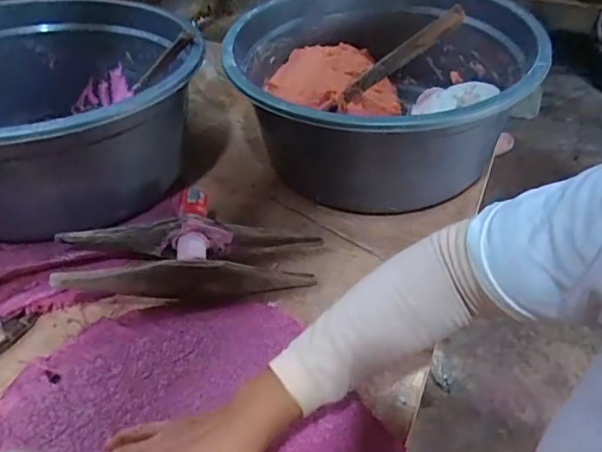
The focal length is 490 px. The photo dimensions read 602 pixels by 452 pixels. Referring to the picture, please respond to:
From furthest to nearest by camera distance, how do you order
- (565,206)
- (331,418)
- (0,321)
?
(0,321) → (331,418) → (565,206)

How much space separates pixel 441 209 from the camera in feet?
2.109

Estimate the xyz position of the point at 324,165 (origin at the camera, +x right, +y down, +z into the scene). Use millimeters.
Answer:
(30, -75, 612)

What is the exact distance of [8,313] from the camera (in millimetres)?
542

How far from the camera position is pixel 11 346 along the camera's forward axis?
0.519m

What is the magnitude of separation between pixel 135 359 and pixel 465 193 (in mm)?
466

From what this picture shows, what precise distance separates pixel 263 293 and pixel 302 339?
161 millimetres

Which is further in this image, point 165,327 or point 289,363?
point 165,327

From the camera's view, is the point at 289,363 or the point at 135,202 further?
the point at 135,202

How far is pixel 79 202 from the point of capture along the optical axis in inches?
22.71

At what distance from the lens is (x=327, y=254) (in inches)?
23.74

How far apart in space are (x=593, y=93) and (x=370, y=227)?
2302 mm

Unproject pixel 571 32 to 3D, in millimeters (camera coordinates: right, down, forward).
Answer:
(1248, -894, 2204)

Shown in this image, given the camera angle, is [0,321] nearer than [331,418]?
No

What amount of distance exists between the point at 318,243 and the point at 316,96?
0.235 m

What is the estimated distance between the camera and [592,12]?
2118 millimetres

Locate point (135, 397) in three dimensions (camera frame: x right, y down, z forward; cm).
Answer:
(-15.5, 16.0, 46.8)

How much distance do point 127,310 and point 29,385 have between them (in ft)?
0.382

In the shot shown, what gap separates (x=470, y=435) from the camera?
1309 millimetres

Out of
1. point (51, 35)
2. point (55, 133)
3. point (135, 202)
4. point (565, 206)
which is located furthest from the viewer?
point (51, 35)

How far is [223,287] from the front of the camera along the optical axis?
0.537m

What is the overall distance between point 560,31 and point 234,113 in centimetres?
200.9

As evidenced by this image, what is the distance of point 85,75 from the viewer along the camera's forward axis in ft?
2.665
